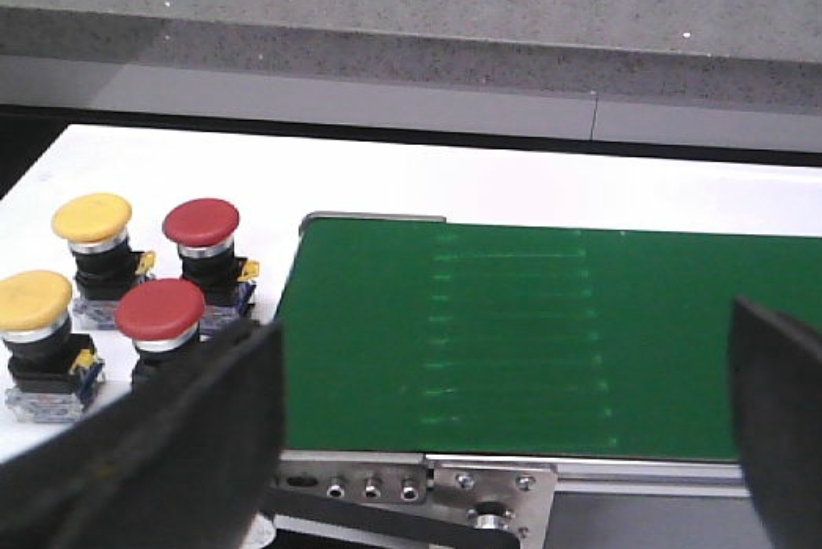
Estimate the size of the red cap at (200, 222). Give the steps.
Actual span ≈ 3.8 cm
Edge pixels: (164, 222), (238, 222)
Span in the image = 238 - 164 = 74 px
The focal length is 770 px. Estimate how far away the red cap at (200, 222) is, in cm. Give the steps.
Distance from the camera = focal length × actual span / span in the image = 770 × 3.8 / 74 = 39.5 cm
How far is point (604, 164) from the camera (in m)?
0.618
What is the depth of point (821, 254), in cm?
43.0
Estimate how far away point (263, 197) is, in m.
0.557
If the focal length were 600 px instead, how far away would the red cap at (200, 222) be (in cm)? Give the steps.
Distance from the camera = focal length × actual span / span in the image = 600 × 3.8 / 74 = 30.8 cm
